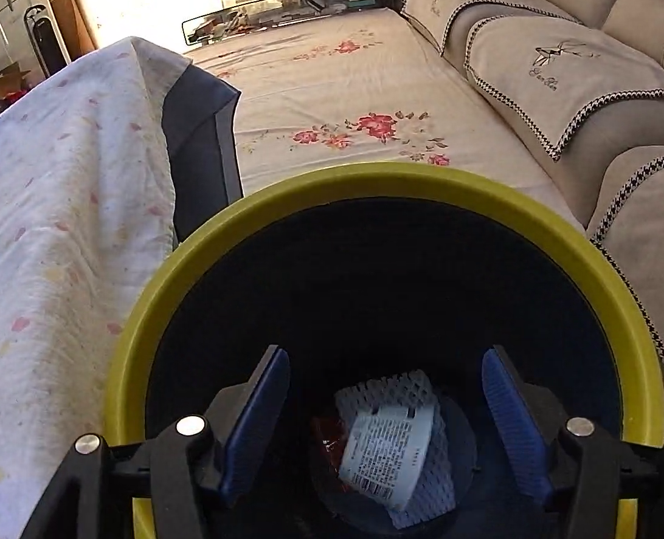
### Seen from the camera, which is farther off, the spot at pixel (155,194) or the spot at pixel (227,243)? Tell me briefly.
I think the spot at pixel (155,194).

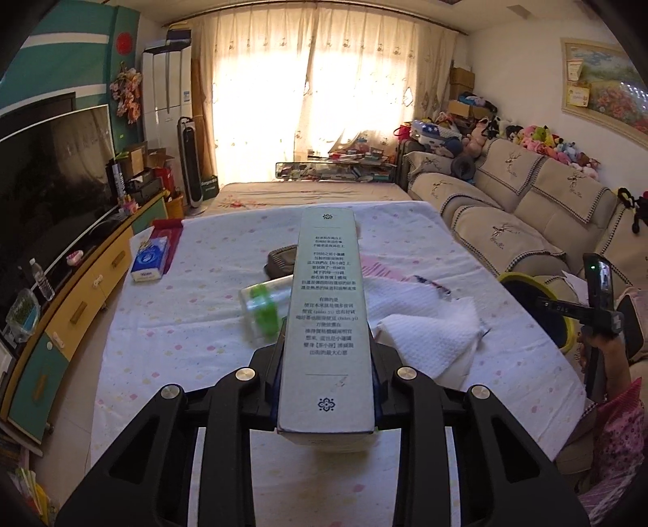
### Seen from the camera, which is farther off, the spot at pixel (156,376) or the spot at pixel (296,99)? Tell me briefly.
I think the spot at pixel (296,99).

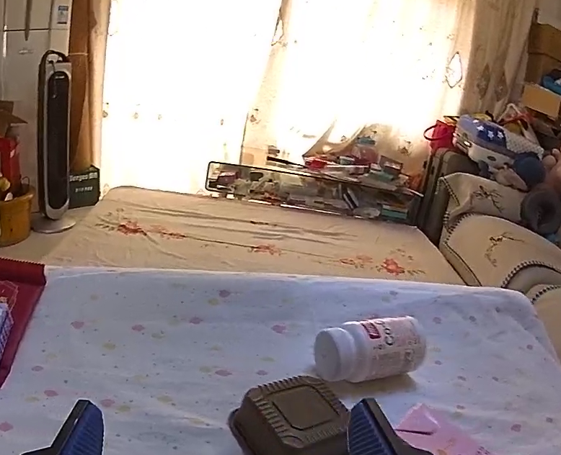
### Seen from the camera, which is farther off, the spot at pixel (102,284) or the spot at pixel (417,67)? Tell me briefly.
I think the spot at pixel (417,67).

